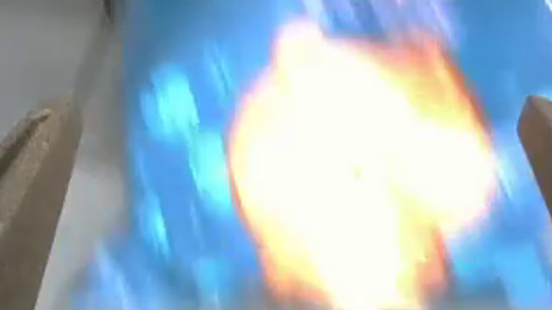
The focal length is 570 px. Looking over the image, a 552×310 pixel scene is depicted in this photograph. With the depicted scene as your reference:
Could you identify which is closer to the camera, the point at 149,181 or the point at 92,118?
the point at 149,181

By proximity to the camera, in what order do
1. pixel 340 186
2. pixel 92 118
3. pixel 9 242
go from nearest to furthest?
pixel 9 242, pixel 340 186, pixel 92 118

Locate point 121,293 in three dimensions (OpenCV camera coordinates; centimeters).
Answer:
(-6.2, 5.5, 23.2)

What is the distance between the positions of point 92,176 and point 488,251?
19.2 centimetres

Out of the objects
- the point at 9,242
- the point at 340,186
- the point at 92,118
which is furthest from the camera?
the point at 92,118

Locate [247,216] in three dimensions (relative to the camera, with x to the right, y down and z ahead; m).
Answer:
(-0.009, 0.020, 0.194)

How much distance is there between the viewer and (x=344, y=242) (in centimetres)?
19.5

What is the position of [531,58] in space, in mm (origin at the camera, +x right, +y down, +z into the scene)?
(89, -34, 200)

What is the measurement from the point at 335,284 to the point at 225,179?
0.053 m

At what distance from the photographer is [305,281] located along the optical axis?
0.200 metres

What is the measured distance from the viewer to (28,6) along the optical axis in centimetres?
39.0

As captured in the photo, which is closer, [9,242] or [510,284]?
[9,242]

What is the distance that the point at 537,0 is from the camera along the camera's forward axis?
207mm

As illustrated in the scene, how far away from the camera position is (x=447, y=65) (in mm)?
191

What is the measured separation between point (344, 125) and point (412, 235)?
4.5cm

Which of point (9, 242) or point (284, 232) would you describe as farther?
point (284, 232)

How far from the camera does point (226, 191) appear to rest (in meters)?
0.194

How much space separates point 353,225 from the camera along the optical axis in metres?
0.193

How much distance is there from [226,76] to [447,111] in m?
0.073

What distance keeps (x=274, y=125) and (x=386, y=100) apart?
0.122 ft

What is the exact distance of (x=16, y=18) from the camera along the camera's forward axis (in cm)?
39.3

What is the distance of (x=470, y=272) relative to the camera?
0.674 feet

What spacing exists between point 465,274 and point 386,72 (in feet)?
0.255
